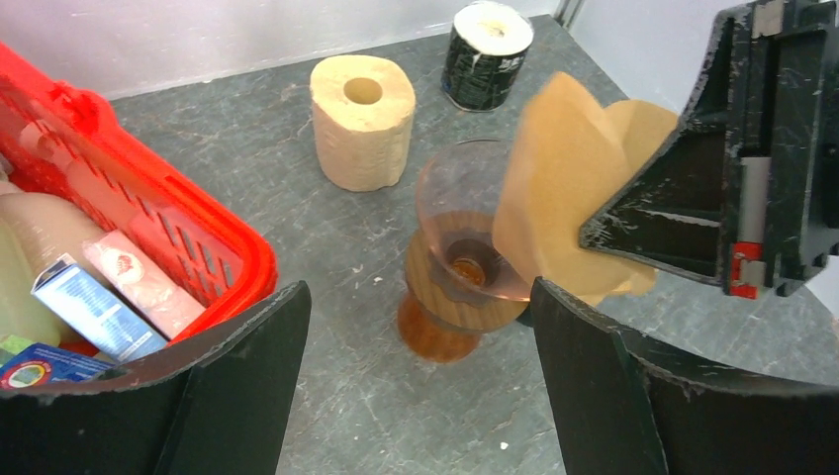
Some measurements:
### How far off is the paper roll at x=362, y=89 from whoever took this picture in inches? Leave out the unit.
18.1

### Must the jaws be moved left so they line up with the paper roll at x=362, y=89?
Yes.

### To grab the red basket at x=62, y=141, do I steer left or right?
left

### How far away along the pointing direction is the red basket from the gripper fingertips in inches? Leave out the unit.
4.8

